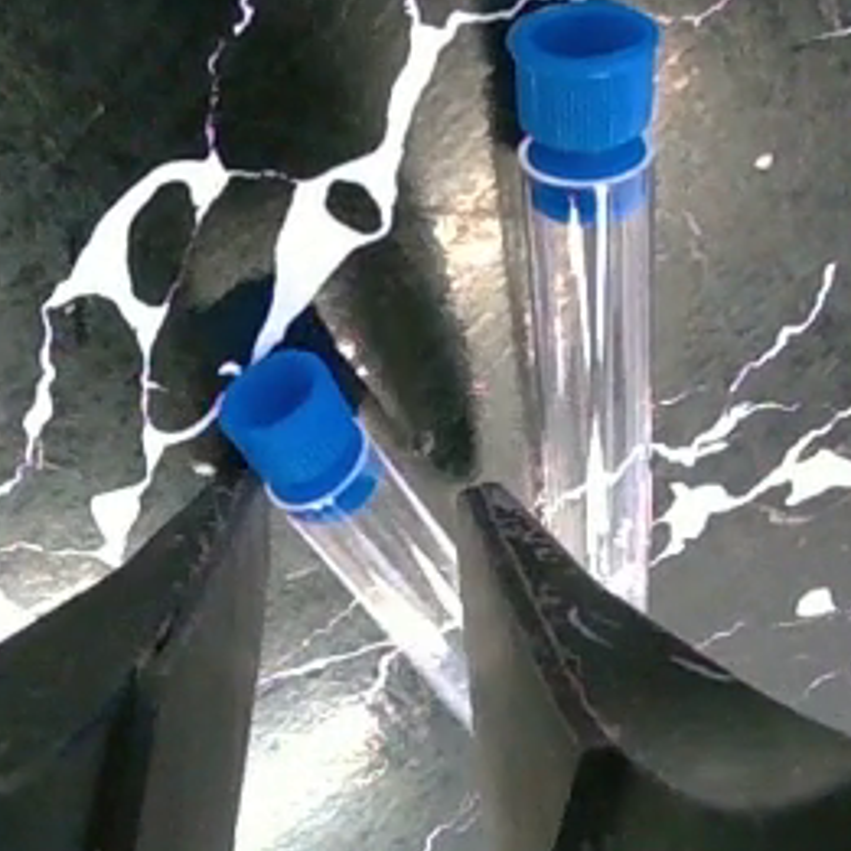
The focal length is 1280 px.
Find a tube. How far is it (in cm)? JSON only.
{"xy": [585, 57], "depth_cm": 11.3}
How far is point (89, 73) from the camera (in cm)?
11.6
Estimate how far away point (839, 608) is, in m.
0.181
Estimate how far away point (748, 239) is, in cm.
14.0
